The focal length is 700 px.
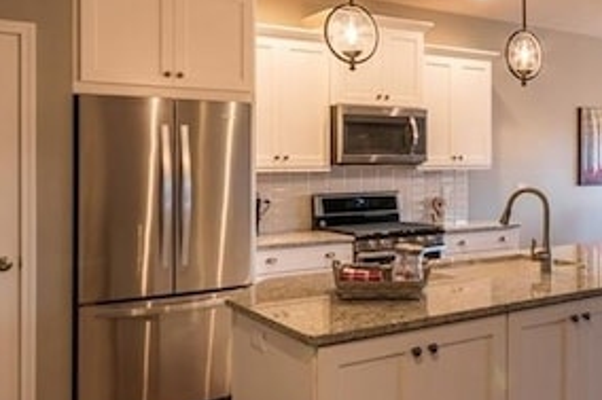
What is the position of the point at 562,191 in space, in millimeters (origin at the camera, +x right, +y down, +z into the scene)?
(2565, -83, 6523)

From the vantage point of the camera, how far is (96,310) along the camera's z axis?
380 centimetres

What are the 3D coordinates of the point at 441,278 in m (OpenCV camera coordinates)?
(0.60, 0.33, 2.91)

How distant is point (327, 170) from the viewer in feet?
17.2

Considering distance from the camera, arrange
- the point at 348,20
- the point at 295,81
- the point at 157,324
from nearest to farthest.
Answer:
the point at 348,20 → the point at 157,324 → the point at 295,81

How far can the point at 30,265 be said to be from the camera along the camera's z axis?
12.0ft

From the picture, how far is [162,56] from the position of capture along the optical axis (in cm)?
395

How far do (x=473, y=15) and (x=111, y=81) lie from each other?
3388 millimetres

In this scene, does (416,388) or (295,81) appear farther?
(295,81)

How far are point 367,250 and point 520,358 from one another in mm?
753

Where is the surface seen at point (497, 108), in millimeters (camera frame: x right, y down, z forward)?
(1776, -824, 6106)

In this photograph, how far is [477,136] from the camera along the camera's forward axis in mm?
5636

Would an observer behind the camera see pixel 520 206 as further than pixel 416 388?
Yes

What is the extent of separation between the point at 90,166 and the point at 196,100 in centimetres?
66

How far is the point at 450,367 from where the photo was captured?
227 cm

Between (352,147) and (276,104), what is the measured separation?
613 mm

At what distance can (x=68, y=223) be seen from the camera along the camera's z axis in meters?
3.77

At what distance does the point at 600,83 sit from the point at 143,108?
4.82m

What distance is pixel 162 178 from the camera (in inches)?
154

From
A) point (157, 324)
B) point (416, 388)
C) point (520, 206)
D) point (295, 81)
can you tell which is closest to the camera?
point (416, 388)

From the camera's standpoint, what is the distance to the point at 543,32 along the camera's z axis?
6.35 meters

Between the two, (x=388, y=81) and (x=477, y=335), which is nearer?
(x=477, y=335)

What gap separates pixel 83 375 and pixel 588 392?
8.18 ft
